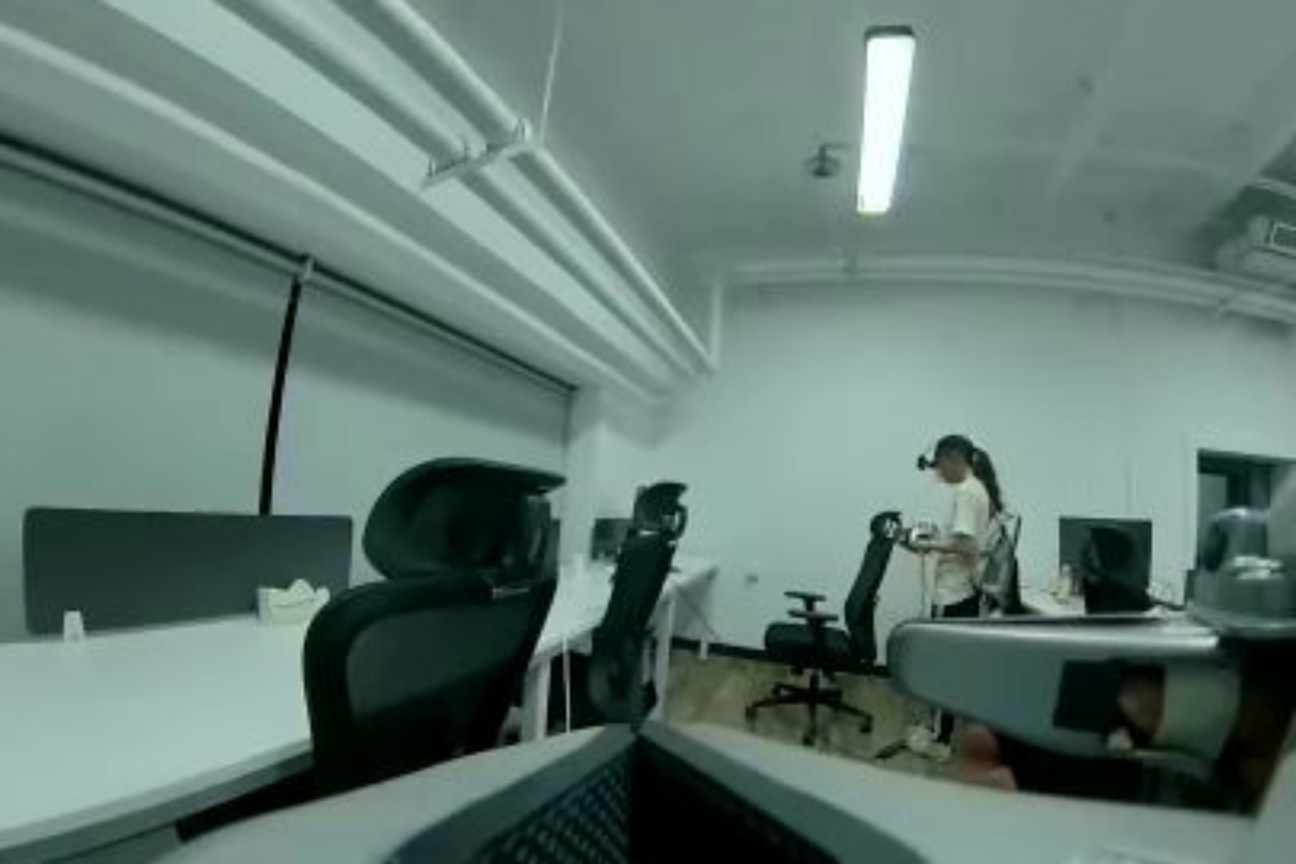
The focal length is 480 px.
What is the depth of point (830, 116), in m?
1.91
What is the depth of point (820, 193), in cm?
250.1
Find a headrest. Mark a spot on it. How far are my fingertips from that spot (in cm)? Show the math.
Where the fingertips would meet: at (645, 721), depth ~ 11.0 cm
Headrest: at (452, 510), depth ~ 59.9 cm
Ahead = object depth - fingertip depth = 59.9 - 11.0 = 48.9 cm
Right of the fingertips ~ -21.2 cm
Down from the fingertips ~ -3.9 cm
Distance = sqrt(ahead**2 + right**2 + down**2) = sqrt(48.9**2 + (-21.2)**2 + (-3.9)**2) = 53.4 cm
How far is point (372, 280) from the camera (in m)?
1.44
